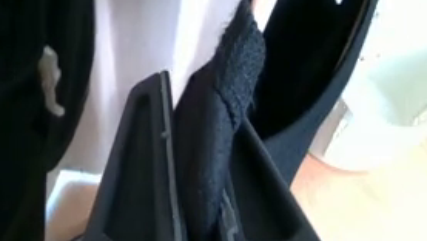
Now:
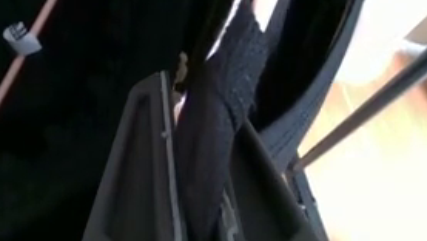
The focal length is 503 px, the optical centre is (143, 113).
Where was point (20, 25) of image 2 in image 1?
out of view
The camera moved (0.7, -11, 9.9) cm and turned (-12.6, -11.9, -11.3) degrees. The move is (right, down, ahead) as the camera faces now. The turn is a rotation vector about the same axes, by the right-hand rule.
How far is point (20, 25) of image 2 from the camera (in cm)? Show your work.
In image 1: out of view, so can't triangulate
Depth by eye ≈ 23.0 cm
